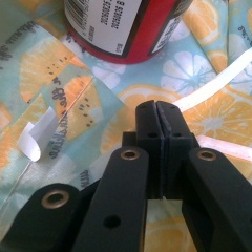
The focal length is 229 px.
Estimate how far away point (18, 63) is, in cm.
9.3
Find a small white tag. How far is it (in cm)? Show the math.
Position in the image: (35, 140)
Edge pixels: (25, 154), (52, 108)
Span in the image = √((52 − 25)² + (154 − 108)²) = 53 px
Actual span ≈ 2.0 cm
Depth = focal length × actual span / span in the image = 229 × 2.0 / 53 = 8.6 cm
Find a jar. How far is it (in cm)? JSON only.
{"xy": [127, 25], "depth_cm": 10.1}
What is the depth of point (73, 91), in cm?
9.2
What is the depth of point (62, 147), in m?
0.085
